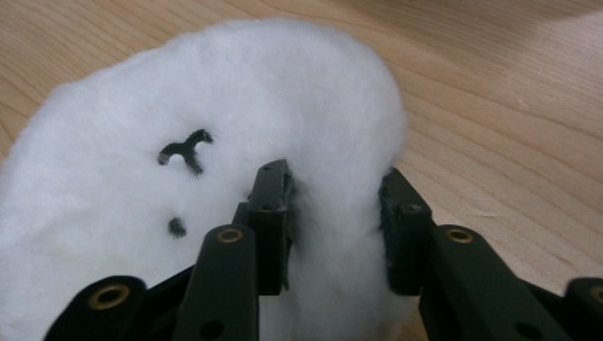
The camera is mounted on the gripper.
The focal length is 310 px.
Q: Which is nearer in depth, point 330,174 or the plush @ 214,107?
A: Point 330,174
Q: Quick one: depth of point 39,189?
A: About 0.106 m
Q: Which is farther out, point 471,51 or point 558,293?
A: Point 471,51
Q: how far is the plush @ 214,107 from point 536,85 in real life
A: About 0.123 m
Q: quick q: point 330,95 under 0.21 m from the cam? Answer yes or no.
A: Yes
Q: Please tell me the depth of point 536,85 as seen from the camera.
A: About 0.118 m
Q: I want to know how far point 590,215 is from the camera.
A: About 0.101 m
